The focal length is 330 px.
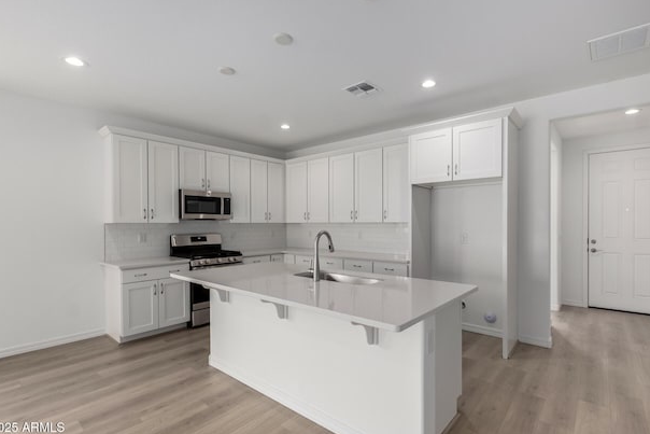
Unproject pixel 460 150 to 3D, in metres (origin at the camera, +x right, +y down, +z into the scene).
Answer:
(1.43, -0.71, 3.46)

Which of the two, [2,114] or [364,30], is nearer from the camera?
[364,30]

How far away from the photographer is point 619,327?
3.99m

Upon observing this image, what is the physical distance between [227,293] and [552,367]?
2984 mm

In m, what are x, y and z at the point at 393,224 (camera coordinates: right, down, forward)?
(0.99, 0.11, 4.72)

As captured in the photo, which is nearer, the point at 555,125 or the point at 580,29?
the point at 580,29

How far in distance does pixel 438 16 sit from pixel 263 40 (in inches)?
47.1

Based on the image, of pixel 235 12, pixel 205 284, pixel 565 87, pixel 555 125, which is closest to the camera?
pixel 235 12

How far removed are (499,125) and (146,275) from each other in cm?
409

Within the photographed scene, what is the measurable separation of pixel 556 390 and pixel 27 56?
16.1 ft

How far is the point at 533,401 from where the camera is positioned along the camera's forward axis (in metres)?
2.38

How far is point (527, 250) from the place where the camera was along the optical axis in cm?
352

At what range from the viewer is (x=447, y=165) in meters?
3.55

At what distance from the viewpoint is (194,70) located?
2864mm

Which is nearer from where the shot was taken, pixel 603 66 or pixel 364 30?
pixel 364 30

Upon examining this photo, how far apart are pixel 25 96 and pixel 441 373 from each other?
467 cm

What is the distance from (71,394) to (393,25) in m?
3.61

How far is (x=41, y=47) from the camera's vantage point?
8.24 feet

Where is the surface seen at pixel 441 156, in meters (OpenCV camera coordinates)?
(1.28, -0.66, 3.59)

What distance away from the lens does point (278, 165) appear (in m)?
5.65

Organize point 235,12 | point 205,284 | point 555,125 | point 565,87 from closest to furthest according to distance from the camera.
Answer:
point 235,12 → point 205,284 → point 565,87 → point 555,125

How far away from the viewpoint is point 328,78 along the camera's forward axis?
301 cm

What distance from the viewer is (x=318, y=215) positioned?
5.23 m
